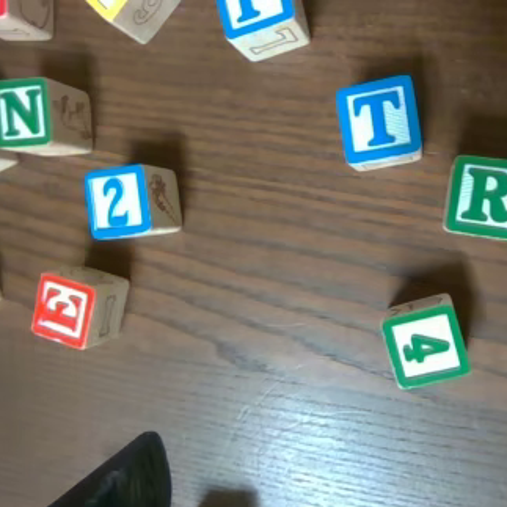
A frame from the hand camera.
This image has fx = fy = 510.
Does the blue-edged block at column 132, row 193 need moving right or left to be centred horizontally in the frame? right
With this view, which vertical direction should the gripper go to line up with the blue-edged block at column 132, row 193? up
